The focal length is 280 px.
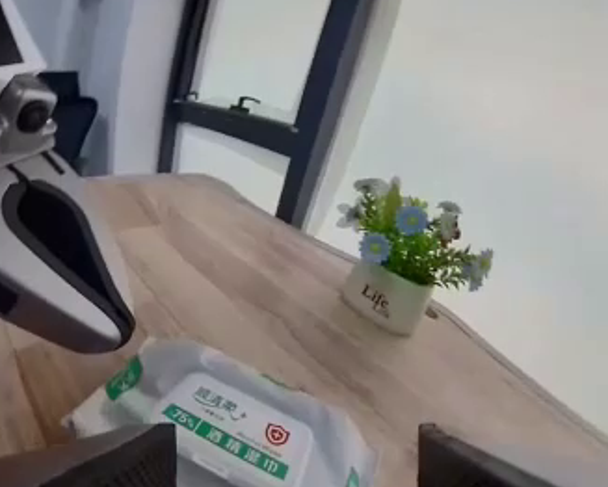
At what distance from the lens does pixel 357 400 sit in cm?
24.5

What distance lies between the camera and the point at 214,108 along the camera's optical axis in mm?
1169

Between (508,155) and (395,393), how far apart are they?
2.293 feet

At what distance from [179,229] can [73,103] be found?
1.255 metres

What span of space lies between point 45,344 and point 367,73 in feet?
3.253

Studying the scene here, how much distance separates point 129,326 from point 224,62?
1.401 m

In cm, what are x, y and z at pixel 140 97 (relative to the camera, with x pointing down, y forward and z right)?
(-73.5, 120.9, -77.4)

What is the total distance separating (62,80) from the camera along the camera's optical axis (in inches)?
40.74

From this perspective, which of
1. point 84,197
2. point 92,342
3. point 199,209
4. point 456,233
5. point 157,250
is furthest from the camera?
point 199,209

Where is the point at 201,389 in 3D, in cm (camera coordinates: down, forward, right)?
(9.5, 16.1, -6.8)

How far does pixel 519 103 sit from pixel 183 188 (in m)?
0.875

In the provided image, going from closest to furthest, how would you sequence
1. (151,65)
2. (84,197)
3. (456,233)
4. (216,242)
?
1. (84,197)
2. (456,233)
3. (216,242)
4. (151,65)

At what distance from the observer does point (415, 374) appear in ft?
0.993

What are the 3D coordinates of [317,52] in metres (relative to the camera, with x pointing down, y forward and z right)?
(-0.591, 0.814, 0.043)

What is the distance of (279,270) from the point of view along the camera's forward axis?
43.4 centimetres

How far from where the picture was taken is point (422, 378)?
0.300 meters

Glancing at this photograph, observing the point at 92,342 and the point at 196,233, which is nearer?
the point at 92,342

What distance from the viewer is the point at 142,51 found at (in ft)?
3.624

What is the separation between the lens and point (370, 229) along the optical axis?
15.56 inches

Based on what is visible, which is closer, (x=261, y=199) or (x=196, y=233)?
(x=196, y=233)

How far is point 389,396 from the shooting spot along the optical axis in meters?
0.260

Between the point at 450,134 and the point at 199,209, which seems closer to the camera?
the point at 199,209

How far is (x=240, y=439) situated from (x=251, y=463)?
0.054 feet
